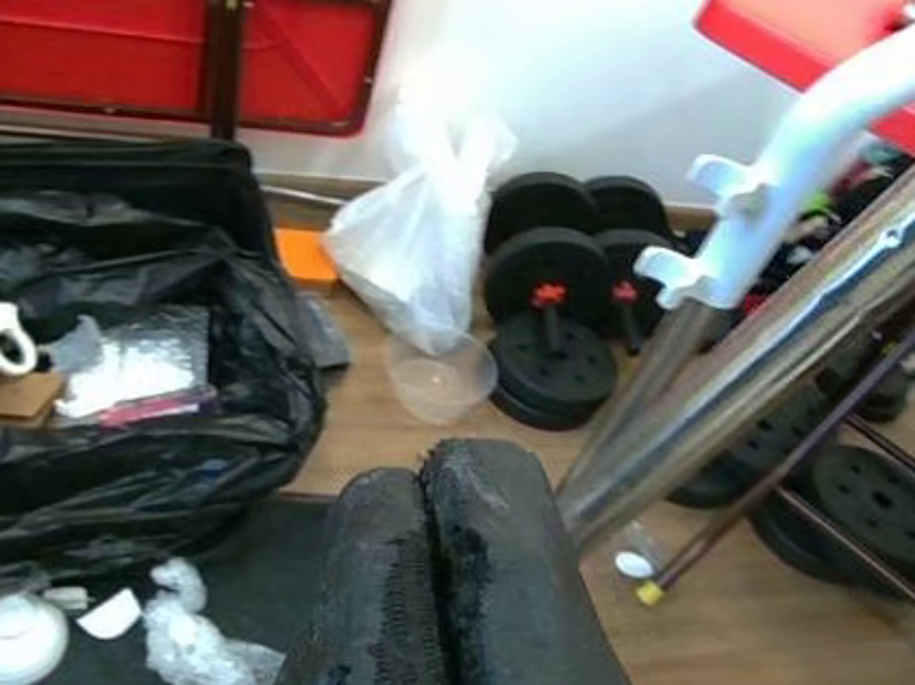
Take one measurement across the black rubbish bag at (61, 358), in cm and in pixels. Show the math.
Real size ≈ 40.5 cm
Endpoints: (57, 193), (68, 577)
Size in the image = √((68 − 57)² + (577 − 193)²) = 384 px
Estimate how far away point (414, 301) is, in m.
1.233
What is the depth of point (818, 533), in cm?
111.8
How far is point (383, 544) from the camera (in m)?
0.081
